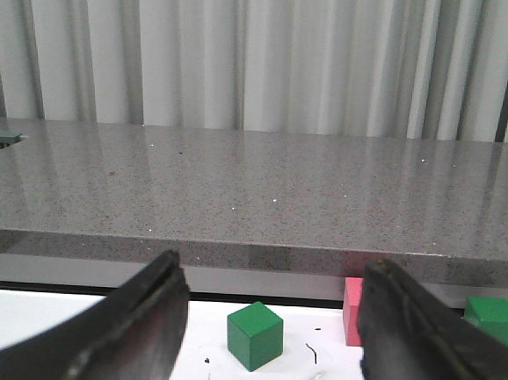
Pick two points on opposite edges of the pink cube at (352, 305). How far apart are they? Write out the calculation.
True span ≈ 8.2 cm
Edges: (351, 345), (353, 277)
Span in the image = √((353 - 351)² + (345 - 277)²) = 68 px
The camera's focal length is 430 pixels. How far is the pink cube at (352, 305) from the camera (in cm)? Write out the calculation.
Depth = focal length · true span / span in the image = 430 · 8.2 / 68 = 51.9 cm
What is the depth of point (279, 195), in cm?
74.2
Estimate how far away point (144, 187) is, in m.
0.757
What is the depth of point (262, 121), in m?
1.162
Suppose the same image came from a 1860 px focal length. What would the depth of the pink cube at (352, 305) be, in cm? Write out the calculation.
Depth = focal length · true span / span in the image = 1860 · 8.2 / 68 = 224.3 cm
